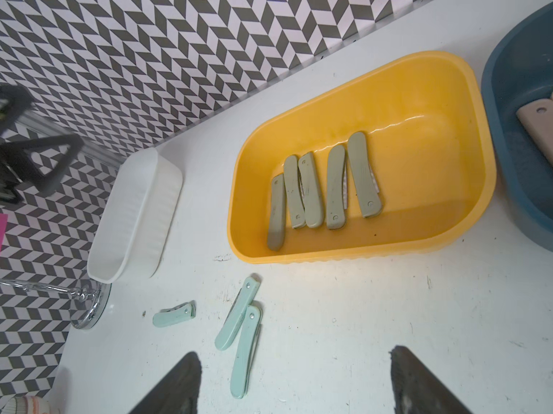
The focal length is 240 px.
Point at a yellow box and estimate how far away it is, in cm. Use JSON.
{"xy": [415, 107], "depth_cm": 24.9}
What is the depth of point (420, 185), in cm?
23.3
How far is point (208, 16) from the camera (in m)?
0.37
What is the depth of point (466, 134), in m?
0.20
